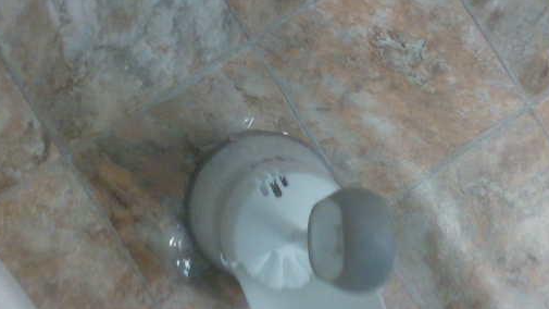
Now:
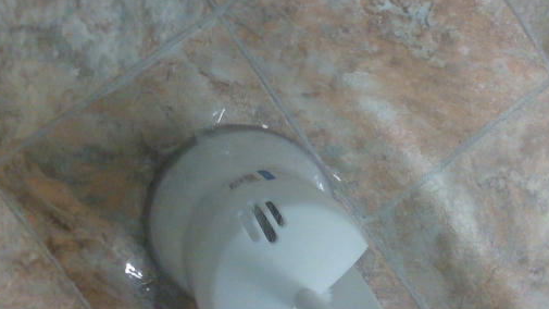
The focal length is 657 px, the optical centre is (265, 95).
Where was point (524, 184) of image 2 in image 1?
[502, 194]
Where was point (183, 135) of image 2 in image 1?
[219, 136]
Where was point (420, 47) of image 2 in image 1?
[414, 75]
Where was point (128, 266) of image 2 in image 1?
[172, 239]
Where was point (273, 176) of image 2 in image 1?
[284, 159]
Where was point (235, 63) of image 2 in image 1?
[263, 81]
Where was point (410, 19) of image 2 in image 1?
[407, 52]
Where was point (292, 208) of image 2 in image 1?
[294, 174]
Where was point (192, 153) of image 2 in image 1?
[226, 150]
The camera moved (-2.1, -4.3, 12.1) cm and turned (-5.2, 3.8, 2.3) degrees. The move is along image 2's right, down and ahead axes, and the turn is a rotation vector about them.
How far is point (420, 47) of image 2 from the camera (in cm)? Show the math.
In image 1: (414, 75)
Lens distortion: small
Corrected for the turn = (414, 75) rotated by (5.2, -3.8, -2.3) degrees = (368, 11)
Parallax in x = 368 - 420 = -52 px
Pixels from centre = 368 - 265 = 103 px
Depth = (focal length × move right - pixels from centre × move ahead) / parallax = (657 × (-2.1) - 103 × 12.1) / (-52) = (-1379.7 - 1246.3) / (-52) = -2626 / (-52) = 50.5 cm
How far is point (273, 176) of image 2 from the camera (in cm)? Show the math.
In image 1: (284, 159)
Lens distortion: small
Corrected for the turn = (284, 159) rotated by (5.2, -3.8, -2.3) degrees = (242, 99)
Parallax in y = 99 - 176 = -77 px
Pixels from centre = 99 - 95 = 4 px
Depth = (focal length × move down - pixels from centre × move ahead) / parallax = (657 × (-4.3) - 4 × 12.1) / (-77) = (-2825.1 - 48.4) / (-77) = -2873.5 / (-77) = 37.3 cm
